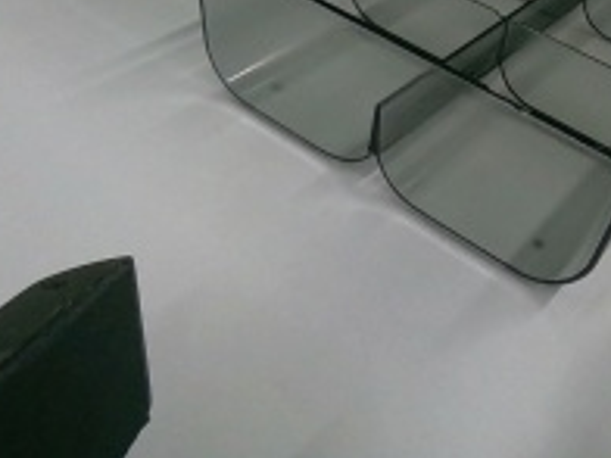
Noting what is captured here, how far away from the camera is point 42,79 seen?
0.208 meters

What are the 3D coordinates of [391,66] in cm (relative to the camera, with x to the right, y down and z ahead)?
(1.9, -3.6, 14.9)

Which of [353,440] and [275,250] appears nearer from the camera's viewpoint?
[353,440]

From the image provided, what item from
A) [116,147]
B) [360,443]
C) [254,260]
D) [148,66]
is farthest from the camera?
[148,66]

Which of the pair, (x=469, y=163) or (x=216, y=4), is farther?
(x=216, y=4)

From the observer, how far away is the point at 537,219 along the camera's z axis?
0.145 meters

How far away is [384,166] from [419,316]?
41 millimetres

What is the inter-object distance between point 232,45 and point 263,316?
77mm

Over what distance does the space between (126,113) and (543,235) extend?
120 millimetres

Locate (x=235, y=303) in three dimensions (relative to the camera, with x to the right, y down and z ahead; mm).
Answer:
(-15, 17, 155)

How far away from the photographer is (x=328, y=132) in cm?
18.1

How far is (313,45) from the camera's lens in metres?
0.163

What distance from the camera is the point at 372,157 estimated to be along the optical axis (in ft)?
0.615

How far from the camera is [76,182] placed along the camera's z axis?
0.180 metres

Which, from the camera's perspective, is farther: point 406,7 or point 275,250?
point 406,7

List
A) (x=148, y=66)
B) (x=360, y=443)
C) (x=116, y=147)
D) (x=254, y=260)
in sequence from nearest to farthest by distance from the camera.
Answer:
1. (x=360, y=443)
2. (x=254, y=260)
3. (x=116, y=147)
4. (x=148, y=66)

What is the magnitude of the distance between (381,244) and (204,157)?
2.15 inches

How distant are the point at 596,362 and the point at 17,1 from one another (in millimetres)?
209

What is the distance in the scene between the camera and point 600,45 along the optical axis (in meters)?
0.228

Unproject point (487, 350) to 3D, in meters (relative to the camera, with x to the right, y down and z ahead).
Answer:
(0.041, 0.027, 0.147)

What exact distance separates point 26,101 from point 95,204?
0.046m

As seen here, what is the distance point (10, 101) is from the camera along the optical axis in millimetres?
201

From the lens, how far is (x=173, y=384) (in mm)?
142
